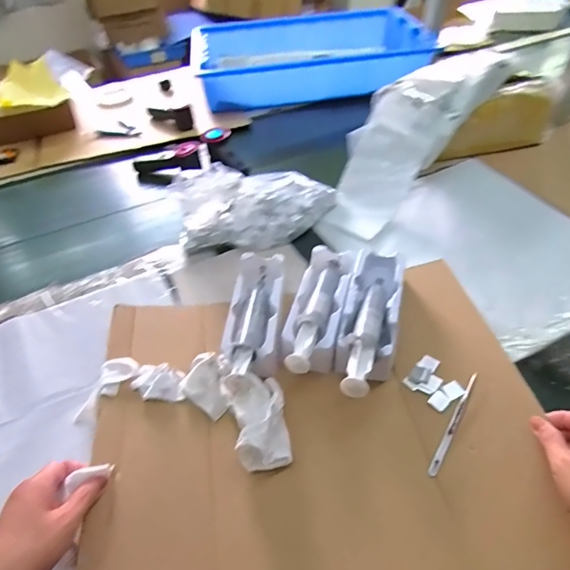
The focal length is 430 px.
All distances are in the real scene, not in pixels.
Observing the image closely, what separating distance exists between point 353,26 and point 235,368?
51.03 inches

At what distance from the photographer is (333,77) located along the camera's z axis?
113.2cm

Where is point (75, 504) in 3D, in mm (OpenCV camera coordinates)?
(-196, 205, 397)

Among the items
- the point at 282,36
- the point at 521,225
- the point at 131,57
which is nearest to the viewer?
the point at 521,225

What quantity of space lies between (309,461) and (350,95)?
96.7cm

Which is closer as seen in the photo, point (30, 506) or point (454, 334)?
point (30, 506)

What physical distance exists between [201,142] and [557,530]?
2.998 feet

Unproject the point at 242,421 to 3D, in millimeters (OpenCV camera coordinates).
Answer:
(-47, 152, 475)

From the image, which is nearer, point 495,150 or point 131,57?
point 495,150

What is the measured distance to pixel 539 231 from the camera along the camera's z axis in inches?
29.50

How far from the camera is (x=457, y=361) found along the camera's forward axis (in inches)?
21.19

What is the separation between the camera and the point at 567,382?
1.335m

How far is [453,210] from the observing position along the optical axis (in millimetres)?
798

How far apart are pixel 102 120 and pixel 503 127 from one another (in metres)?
1.023

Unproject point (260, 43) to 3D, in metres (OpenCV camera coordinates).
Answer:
(-0.079, -0.779, 1.370)

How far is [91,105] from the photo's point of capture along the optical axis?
3.960ft

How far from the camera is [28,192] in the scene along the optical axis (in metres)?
0.948

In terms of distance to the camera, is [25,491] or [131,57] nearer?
[25,491]

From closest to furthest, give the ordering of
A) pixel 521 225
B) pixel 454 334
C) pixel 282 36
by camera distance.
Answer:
1. pixel 454 334
2. pixel 521 225
3. pixel 282 36

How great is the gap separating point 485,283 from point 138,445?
573mm

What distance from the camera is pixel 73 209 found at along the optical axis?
35.86 inches

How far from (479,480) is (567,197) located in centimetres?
61.0

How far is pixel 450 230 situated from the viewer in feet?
2.538
